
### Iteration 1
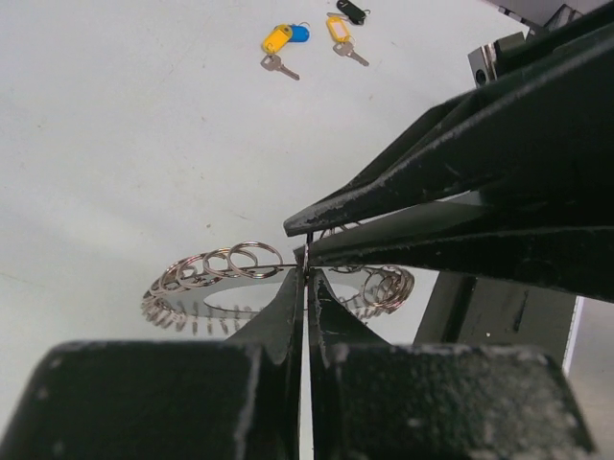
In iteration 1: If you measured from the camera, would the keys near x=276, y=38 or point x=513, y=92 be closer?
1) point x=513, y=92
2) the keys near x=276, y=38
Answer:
1)

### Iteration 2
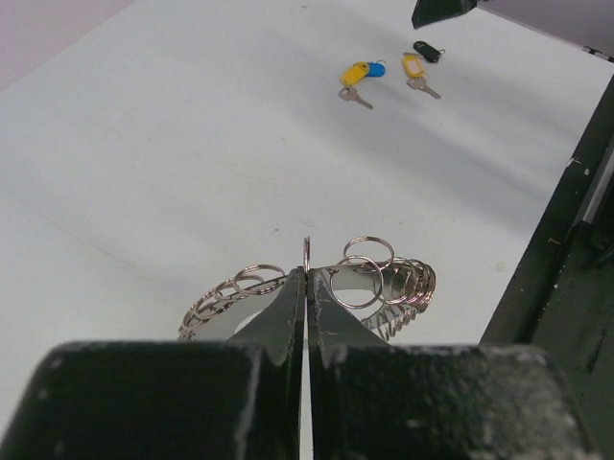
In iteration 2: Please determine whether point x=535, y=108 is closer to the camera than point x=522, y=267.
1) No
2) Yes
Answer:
1)

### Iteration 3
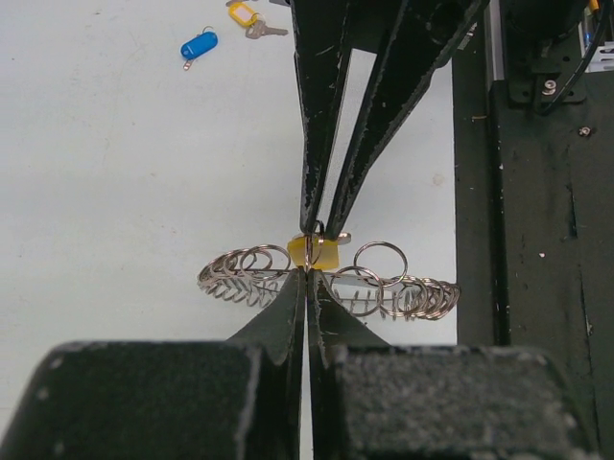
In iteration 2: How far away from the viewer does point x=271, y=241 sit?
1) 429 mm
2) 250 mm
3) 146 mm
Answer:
1)

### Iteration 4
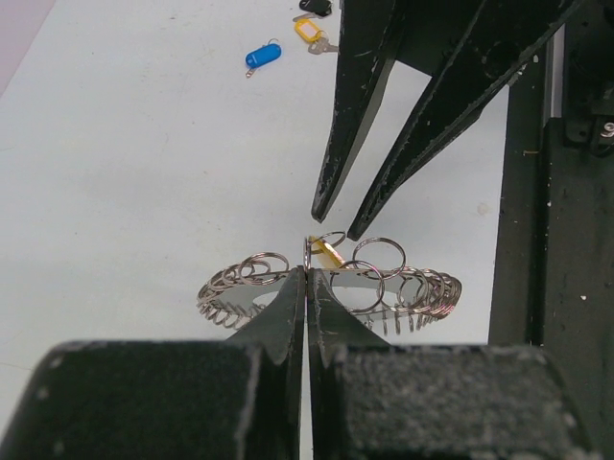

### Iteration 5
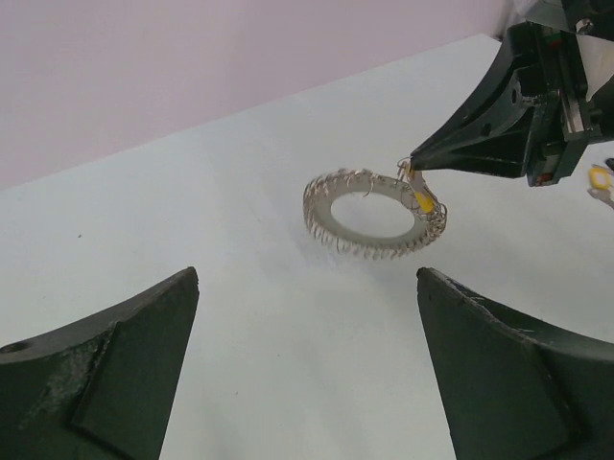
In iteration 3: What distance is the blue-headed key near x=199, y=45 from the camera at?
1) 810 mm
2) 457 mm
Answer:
2)
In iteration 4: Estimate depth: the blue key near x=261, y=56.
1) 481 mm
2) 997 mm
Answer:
1)
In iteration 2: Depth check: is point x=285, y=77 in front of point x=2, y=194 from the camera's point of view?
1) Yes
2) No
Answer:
2)
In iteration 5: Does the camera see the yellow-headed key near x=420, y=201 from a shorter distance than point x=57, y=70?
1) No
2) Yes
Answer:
2)
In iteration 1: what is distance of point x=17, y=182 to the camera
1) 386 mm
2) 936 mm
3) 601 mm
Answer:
1)
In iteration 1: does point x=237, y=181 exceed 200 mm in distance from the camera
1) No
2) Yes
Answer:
2)
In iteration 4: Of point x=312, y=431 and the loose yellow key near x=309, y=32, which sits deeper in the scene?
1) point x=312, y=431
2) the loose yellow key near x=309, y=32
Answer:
2)
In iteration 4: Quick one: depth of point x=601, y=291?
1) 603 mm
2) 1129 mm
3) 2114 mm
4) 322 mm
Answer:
4)
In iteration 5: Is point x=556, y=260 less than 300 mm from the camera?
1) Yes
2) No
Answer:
2)
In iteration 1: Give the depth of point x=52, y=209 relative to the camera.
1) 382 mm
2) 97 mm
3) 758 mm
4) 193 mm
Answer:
1)
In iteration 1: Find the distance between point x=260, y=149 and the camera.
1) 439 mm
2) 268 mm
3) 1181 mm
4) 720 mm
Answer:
1)
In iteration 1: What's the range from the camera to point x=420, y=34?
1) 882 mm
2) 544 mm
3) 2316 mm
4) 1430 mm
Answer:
2)
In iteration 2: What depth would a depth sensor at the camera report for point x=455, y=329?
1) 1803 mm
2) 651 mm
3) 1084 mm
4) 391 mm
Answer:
4)
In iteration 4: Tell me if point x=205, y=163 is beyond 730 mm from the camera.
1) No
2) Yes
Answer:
1)
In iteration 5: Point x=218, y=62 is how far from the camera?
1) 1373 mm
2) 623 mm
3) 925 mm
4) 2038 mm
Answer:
2)
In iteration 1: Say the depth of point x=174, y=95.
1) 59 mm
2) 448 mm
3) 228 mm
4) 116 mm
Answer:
2)
